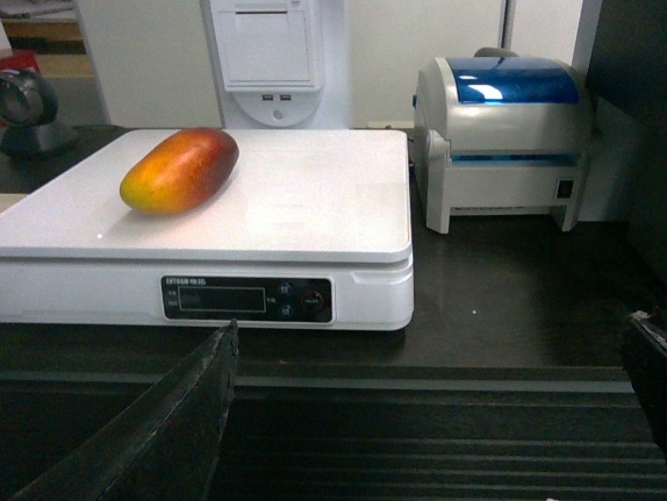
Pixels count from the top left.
Along the approach direction, how far must the gripper still advance to reach the mango located at (180, 171), in centimetres? No need to be exact. Leave out the unit.

27

Does the mango located at (180, 171) lie on the left-hand or right-hand side of the gripper?

left

